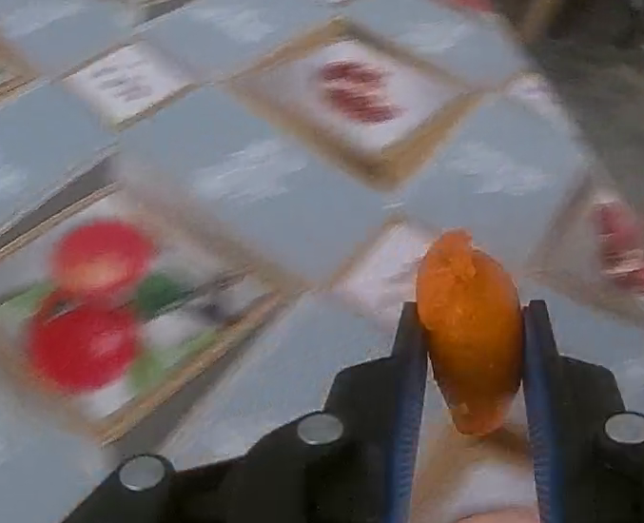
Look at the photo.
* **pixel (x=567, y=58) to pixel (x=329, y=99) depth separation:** 103.4cm
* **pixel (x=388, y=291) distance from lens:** 27.7cm
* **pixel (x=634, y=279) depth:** 29.7cm
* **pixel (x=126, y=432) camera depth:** 21.5cm
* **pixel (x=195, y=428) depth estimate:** 22.1cm
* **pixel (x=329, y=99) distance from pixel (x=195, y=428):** 21.8cm
